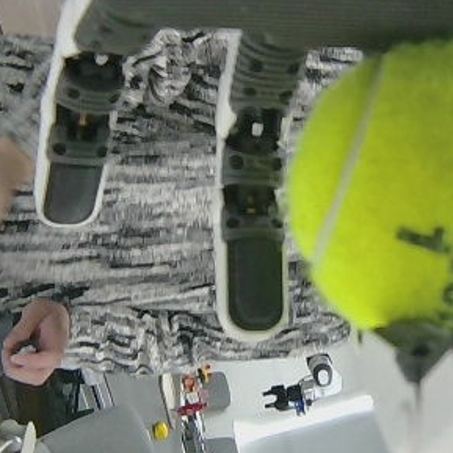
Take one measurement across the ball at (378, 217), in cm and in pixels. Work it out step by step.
True size ≈ 4.2 cm
Endpoints: (367, 328), (396, 48)
Size in pixels = √((396 - 367)² + (328 - 48)²) = 281 px
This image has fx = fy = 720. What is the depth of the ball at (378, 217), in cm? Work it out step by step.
Depth = focal length · true size / size in pixels = 720 · 4.2 / 281 = 10.8 cm
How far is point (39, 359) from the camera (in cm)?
95.0
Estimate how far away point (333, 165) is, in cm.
11.4
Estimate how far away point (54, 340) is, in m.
0.972
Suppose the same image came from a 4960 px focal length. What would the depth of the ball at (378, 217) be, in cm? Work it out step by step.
Depth = focal length · true size / size in pixels = 4960 · 4.2 / 281 = 74.1 cm
